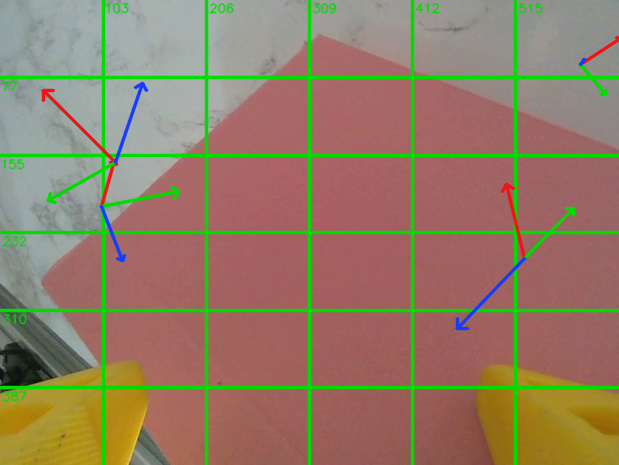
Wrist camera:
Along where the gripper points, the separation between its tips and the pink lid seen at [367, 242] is 1.7 in.
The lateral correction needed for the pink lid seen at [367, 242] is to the right.
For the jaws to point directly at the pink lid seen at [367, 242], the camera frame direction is up.
